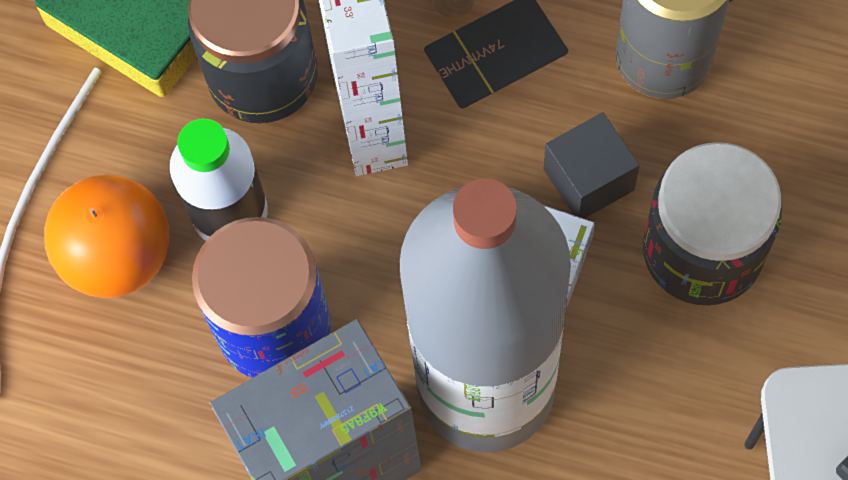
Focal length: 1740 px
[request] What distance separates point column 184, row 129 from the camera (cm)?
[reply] 105.3cm
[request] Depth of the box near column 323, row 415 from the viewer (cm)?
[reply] 94.7cm
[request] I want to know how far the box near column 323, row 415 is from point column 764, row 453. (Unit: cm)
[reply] 30.6cm
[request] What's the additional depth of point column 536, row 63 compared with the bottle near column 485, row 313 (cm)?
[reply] 32.5cm
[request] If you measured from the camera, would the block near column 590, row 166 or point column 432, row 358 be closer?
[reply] point column 432, row 358
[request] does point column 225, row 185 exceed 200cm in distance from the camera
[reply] no
